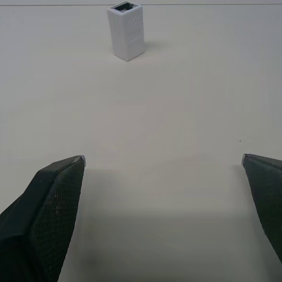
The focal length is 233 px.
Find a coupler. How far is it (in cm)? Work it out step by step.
Pixel: (126, 32)
Endpoints: (111, 34), (143, 28)
Size in pixels = sqrt((143 - 111)**2 + (34 - 28)**2) = 33 px
Physical size ~ 2.3 cm
Distance = focal length * physical size / size in pixels = 233 * 2.3 / 33 = 16.2 cm
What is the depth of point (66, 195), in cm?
7.5
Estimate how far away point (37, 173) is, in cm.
7.4
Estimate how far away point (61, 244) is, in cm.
7.3
